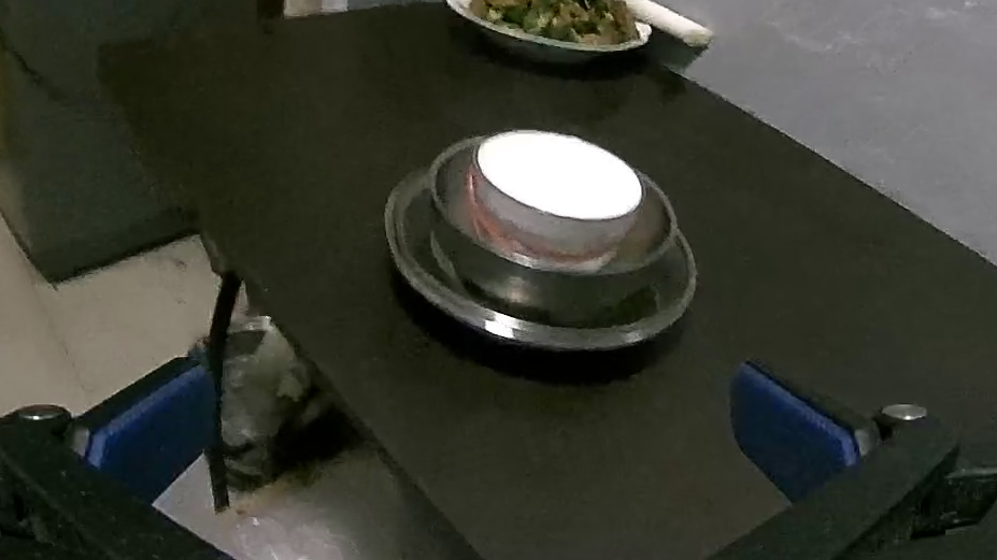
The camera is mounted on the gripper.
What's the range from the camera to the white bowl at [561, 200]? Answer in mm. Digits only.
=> 376
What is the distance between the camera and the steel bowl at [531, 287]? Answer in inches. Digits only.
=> 14.4
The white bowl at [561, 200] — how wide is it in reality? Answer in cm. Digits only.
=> 8.1
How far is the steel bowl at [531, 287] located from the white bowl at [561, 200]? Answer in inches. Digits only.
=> 1.7
